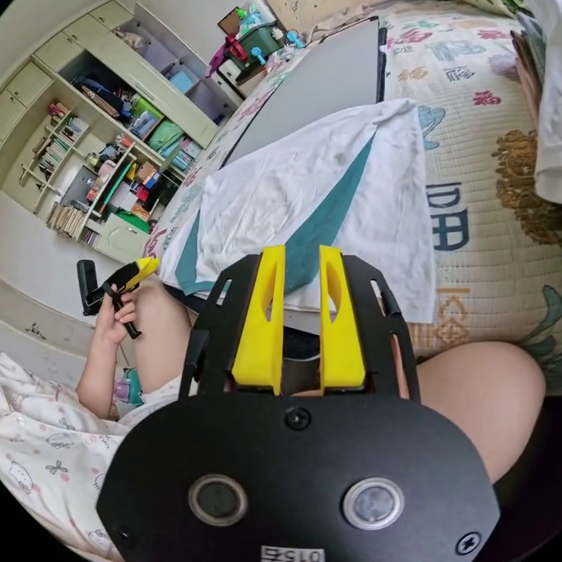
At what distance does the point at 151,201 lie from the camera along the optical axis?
2603 mm

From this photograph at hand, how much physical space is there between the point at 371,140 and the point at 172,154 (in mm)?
2508

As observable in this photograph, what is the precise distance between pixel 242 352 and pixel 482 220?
268 mm

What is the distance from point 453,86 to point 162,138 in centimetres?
316.1

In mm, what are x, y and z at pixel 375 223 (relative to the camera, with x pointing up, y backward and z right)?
(71, -246, 118)

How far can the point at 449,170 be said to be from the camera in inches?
8.06

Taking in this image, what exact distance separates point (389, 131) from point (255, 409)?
0.412m

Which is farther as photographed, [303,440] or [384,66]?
[384,66]

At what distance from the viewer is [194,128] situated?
7.874 ft

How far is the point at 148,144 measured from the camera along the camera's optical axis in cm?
217.7

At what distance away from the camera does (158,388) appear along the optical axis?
0.496 m

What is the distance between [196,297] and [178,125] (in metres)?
2.988

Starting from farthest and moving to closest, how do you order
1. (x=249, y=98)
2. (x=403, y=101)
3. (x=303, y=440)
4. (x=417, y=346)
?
(x=249, y=98) > (x=403, y=101) > (x=417, y=346) > (x=303, y=440)

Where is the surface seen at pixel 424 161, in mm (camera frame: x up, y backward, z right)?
(166, -231, 204)

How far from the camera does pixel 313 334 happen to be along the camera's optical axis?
0.837 ft

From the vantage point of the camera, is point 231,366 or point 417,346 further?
point 417,346

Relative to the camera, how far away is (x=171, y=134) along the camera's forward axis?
2275 mm

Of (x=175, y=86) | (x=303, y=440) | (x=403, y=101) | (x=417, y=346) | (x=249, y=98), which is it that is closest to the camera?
(x=303, y=440)

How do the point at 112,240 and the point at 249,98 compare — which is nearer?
the point at 249,98

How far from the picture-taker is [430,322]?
18.5 centimetres

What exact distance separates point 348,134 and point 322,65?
65.8 cm

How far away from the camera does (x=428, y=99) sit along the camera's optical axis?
9.77 inches

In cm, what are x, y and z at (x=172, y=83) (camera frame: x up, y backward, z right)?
(264.8, -198.9, -163.0)
